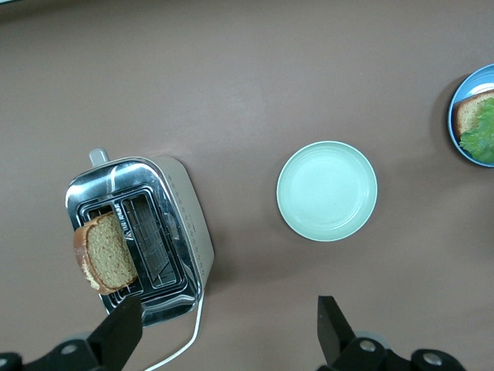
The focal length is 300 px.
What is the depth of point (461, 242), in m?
0.621
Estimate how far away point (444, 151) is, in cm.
60.0
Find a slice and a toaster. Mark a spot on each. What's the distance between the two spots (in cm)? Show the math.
Slice: pixel (103, 256), depth ~ 40.5 cm
Toaster: pixel (150, 195), depth ~ 42.4 cm
Gap in the image plane ~ 10.2 cm
Depth gap = 42.4 - 40.5 = 1.9 cm
Total distance = sqrt(gap in the image plane**2 + depth gap**2) = sqrt(10.2**2 + 1.9**2) = 10.4 cm
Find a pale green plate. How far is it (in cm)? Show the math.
Position in the image: (326, 191)
Opposite edges: (277, 191), (377, 191)
Apparent span = 377 - 277 = 100 px
Physical span ~ 19.7 cm
Depth = focal length * physical span / apparent span = 300 * 19.7 / 100 = 59.1 cm
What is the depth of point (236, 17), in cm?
56.8
